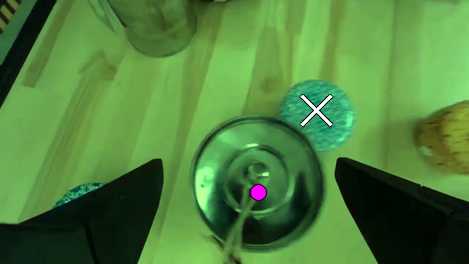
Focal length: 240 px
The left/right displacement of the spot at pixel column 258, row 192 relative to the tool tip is 0.003 m right.
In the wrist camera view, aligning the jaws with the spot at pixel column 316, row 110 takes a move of 0.055 m right and 0.004 m up.
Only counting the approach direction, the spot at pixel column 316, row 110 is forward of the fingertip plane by 0.088 m.
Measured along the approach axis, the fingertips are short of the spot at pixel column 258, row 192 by 0.015 m.
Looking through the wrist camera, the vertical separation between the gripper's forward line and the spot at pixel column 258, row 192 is 0.022 m down.
